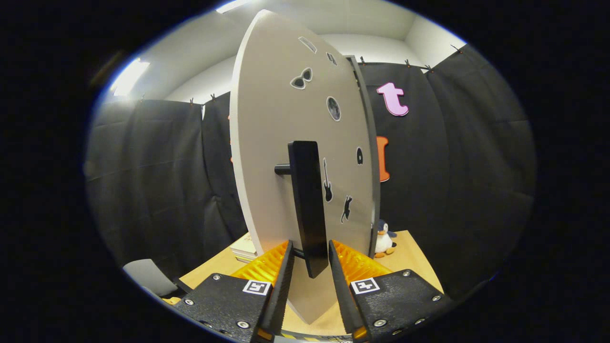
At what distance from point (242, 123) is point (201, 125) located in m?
1.304

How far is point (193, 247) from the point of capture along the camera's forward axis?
0.804 m

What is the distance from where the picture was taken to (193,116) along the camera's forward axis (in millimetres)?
929

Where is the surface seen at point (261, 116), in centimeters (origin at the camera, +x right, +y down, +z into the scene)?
(-4.3, -6.3, 12.5)

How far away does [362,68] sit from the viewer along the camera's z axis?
2.408 ft

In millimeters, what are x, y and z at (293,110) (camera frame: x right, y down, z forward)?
(-17, -85, 157)

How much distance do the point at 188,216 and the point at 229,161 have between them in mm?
568

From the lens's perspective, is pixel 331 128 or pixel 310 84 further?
pixel 331 128

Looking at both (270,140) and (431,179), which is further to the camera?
(431,179)

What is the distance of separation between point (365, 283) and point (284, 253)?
0.257 feet

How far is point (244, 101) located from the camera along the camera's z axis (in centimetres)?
11.0

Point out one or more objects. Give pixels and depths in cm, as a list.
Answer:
- counter (409,257): 50.0 cm
- small square white tag (257,287): 6.2 cm

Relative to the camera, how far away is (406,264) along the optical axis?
18.25 inches

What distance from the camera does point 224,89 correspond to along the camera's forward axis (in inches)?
38.21

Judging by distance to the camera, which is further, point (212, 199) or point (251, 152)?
point (212, 199)

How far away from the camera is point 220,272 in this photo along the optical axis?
517 millimetres

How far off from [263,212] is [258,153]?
0.057 metres

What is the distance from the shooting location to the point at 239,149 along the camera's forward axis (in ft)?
0.365
